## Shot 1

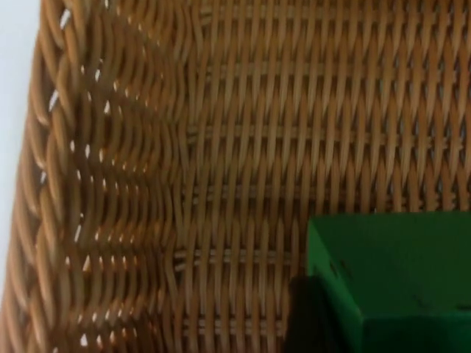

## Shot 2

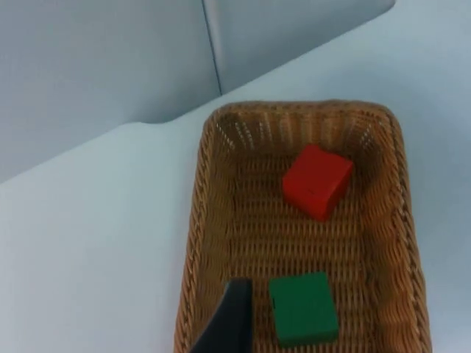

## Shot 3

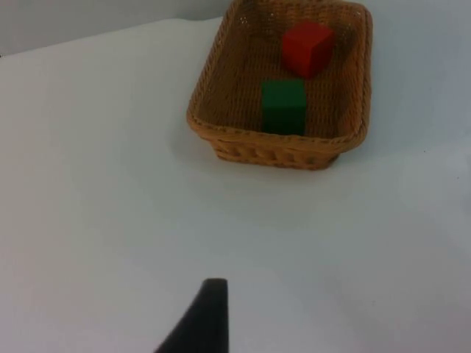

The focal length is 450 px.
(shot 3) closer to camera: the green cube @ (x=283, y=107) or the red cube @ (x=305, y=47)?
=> The green cube.
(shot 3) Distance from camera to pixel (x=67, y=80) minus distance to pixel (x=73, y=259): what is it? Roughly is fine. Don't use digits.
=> One hundred eighty-seven millimetres.
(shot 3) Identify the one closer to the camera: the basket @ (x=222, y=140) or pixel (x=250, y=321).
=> Pixel (x=250, y=321).
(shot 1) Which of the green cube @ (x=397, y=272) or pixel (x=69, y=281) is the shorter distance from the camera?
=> The green cube @ (x=397, y=272).
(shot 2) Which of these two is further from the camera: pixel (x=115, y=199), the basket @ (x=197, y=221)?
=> Pixel (x=115, y=199).
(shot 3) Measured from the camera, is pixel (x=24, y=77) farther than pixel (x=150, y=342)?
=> Yes.
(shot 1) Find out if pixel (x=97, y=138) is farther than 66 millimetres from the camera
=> Yes.
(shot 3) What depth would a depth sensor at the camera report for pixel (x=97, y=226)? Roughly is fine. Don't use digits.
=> Four hundred seventy-seven millimetres.
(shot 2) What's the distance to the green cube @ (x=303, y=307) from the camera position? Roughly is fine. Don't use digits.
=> Three hundred sixty-three millimetres.
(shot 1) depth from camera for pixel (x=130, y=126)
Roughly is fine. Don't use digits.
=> One hundred forty-five millimetres.
